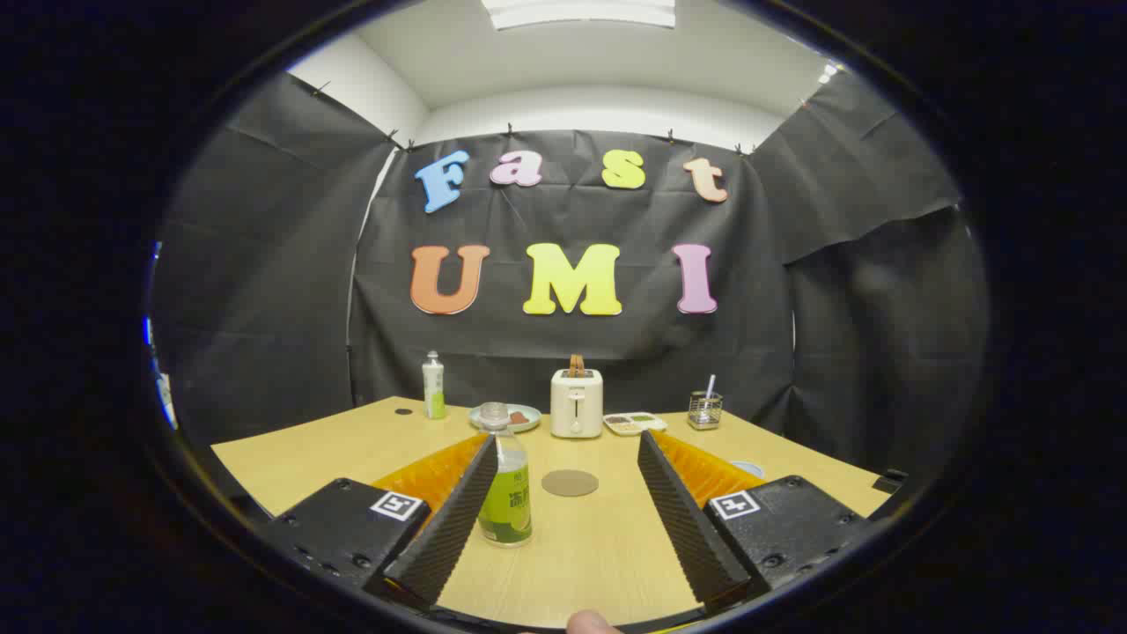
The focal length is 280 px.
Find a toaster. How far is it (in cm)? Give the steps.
Pixel: (577, 390)
Edge pixels: (550, 403), (602, 403)
Size in the image = 602 − 550 = 52 px
Physical size ≈ 11.8 cm
Depth = focal length × physical size / size in the image = 280 × 11.8 / 52 = 63.5 cm
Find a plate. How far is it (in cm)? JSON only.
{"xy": [526, 410], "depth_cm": 78.0}
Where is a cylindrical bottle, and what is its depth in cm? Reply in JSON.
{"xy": [506, 512], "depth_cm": 19.7}
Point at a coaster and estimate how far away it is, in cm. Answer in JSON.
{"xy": [569, 482], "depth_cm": 38.4}
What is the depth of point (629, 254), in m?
1.006
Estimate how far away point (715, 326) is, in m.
0.957
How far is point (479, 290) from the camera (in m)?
0.961
